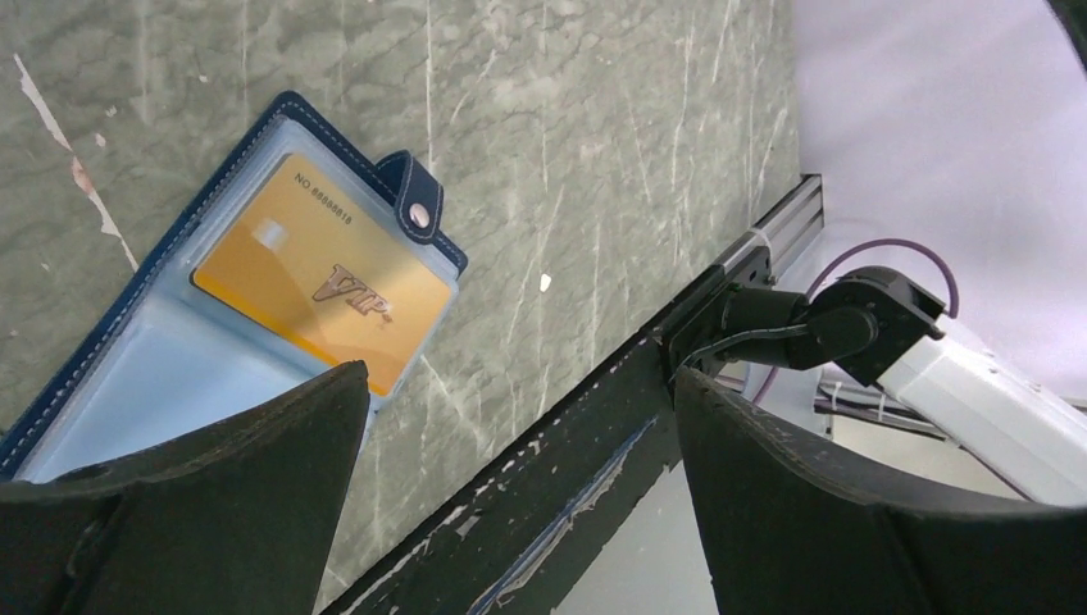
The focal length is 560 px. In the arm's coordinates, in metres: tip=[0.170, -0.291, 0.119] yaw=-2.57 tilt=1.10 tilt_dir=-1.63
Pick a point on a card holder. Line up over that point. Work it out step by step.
Card holder: pixel (296, 278)
Where the gripper would land: (341, 341)
Gap right in the picture ≈ -0.018 m
Gap up in the picture ≈ 0.024 m
Picture right, in the arm's axes = (cos(yaw), sin(yaw)) = (cos(-2.57), sin(-2.57)) = (-0.841, -0.541)
Picture up, in the arm's axes = (-sin(yaw), cos(yaw)) = (0.541, -0.841)
Move = gap right × picture right + gap up × picture up = -0.018 × (-0.841, -0.541) + 0.024 × (0.541, -0.841) = (0.028, -0.010) m
Target = tip + move = (0.170, -0.291) + (0.028, -0.010) = (0.198, -0.301) m
Length of the move = √(0.028² + (-0.010)²) = 0.030 m
Lined up before the move (within 0.02 m)? 0.030 ≥ 0.02, so no
